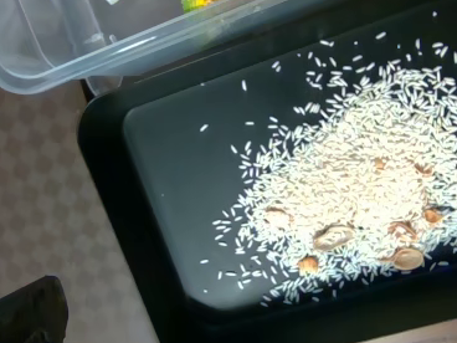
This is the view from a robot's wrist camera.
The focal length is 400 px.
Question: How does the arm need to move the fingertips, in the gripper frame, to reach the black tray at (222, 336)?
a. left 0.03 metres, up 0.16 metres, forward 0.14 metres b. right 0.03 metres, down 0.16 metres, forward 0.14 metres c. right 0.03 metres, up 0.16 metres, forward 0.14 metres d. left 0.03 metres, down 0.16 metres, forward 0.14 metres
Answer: d

